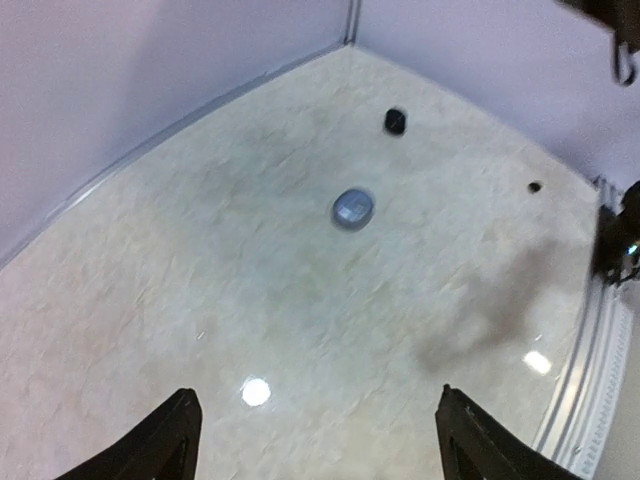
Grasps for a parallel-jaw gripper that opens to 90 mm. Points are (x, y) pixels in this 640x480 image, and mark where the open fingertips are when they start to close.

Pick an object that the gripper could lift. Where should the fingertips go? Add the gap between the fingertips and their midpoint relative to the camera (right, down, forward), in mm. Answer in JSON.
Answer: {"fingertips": [[326, 205], [378, 219]], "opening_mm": 74, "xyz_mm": [47, -32, 463]}

